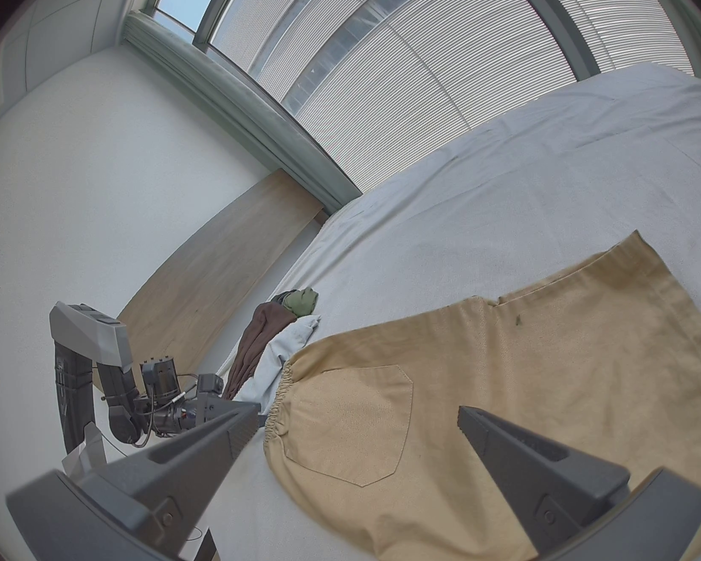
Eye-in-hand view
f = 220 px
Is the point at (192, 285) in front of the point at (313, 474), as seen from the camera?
No
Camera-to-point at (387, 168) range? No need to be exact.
120cm
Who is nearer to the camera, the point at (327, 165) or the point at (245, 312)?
The point at (245, 312)
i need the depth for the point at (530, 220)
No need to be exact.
23cm
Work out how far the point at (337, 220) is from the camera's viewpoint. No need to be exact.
118cm
